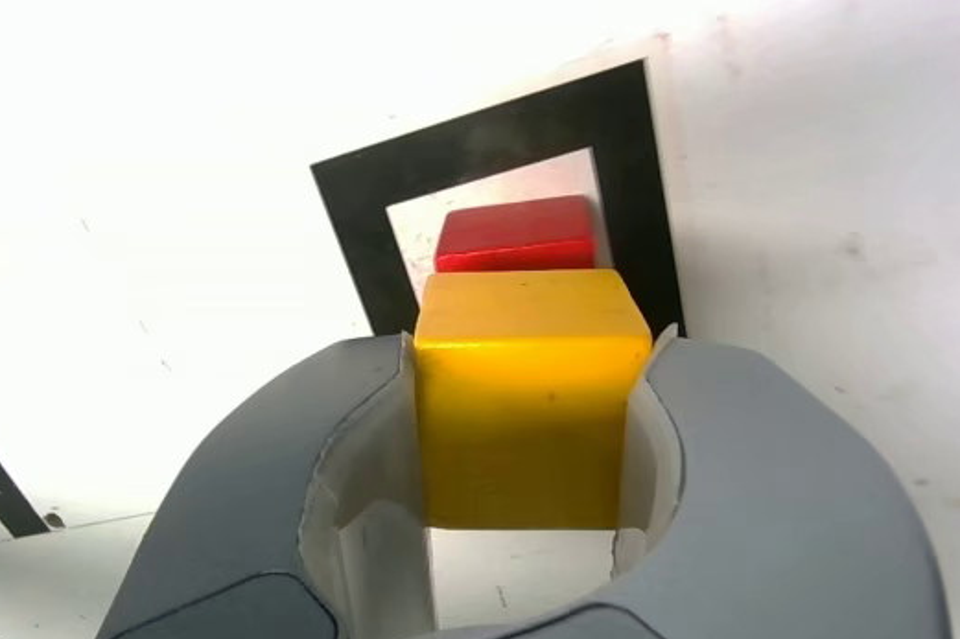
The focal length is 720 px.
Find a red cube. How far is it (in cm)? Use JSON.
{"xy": [535, 234], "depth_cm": 17.8}
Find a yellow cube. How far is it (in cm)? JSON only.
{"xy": [529, 358], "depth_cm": 11.2}
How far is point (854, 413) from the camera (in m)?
0.233
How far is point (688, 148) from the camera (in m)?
0.198
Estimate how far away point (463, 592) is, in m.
0.298
